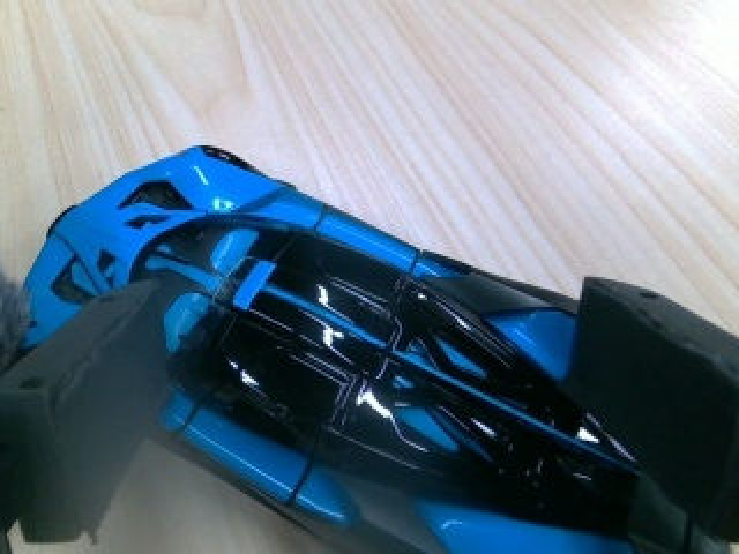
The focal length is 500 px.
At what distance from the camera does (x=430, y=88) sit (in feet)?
0.576

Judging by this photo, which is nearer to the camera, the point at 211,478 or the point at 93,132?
the point at 211,478

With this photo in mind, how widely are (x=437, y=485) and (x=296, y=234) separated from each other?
0.056m

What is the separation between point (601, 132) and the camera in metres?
0.170

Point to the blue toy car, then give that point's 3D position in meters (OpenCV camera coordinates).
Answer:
[331, 382], at (-0.007, 0.018, 0.086)

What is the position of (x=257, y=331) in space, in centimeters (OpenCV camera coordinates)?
(-2.0, 1.0, 8.8)

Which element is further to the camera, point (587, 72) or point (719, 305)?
point (587, 72)

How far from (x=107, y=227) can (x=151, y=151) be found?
53mm

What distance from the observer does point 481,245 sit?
0.480 ft

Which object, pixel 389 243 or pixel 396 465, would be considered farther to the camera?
pixel 389 243

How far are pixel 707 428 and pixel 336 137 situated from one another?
0.128 meters

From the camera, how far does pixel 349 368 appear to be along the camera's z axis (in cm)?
8.7

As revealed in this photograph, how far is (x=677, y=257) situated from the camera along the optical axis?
0.148 meters

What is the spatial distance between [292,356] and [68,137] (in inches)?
4.93

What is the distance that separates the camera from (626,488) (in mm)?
78

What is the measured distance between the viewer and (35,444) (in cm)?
5.3

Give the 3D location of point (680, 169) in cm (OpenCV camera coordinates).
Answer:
(9.6, -3.3, 16.4)

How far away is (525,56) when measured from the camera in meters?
0.186
